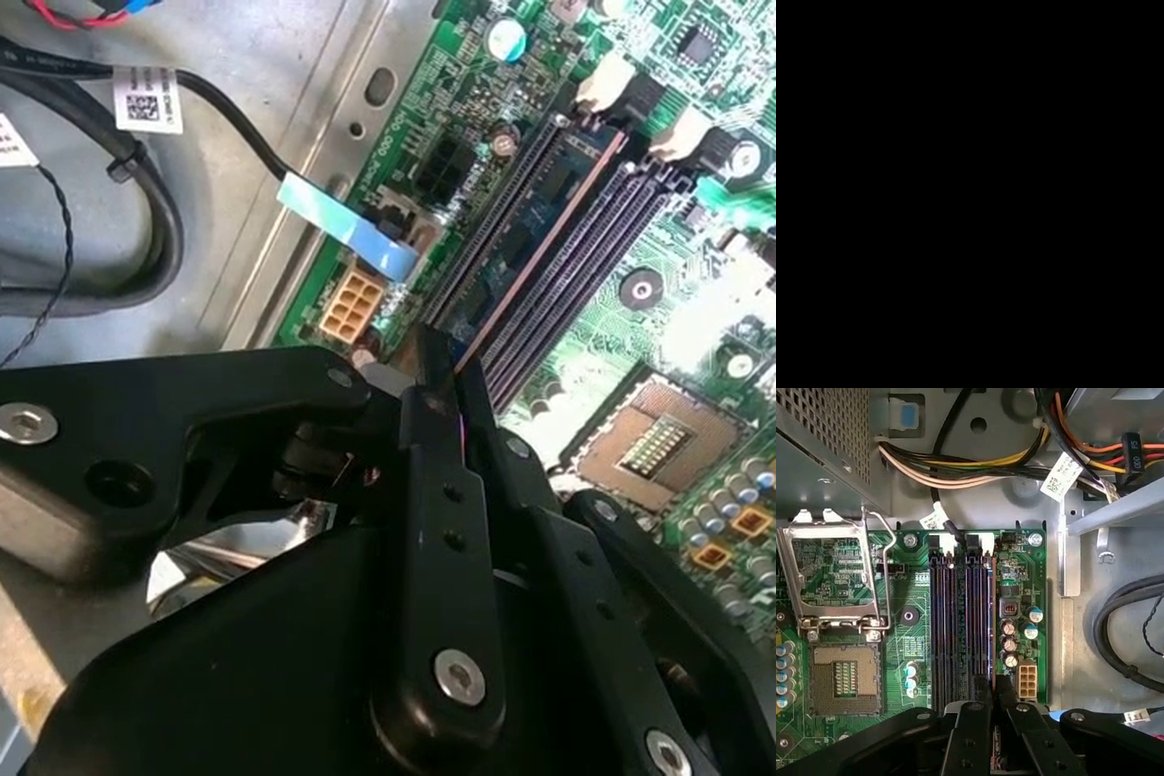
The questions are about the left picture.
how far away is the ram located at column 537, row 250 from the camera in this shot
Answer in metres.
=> 0.158
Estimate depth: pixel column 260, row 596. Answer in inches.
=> 2.8
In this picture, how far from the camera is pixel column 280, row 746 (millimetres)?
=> 57
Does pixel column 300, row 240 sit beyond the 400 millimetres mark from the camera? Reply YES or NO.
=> NO
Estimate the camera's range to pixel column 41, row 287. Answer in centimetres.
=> 18.8
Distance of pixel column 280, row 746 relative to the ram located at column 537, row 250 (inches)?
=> 5.1
